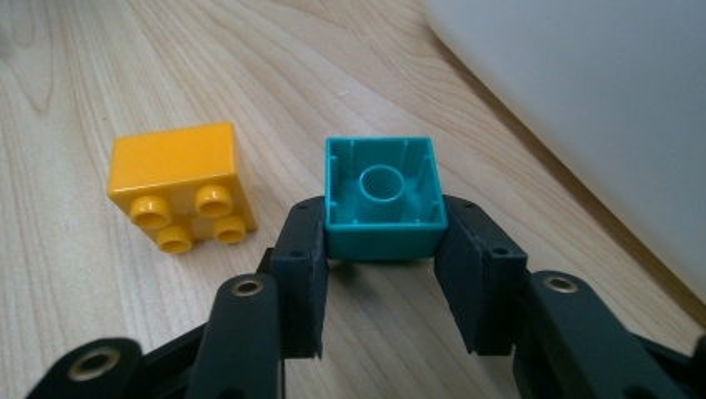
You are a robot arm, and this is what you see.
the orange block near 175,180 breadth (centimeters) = 3
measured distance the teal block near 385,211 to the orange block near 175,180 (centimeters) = 5
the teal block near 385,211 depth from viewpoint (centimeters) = 9
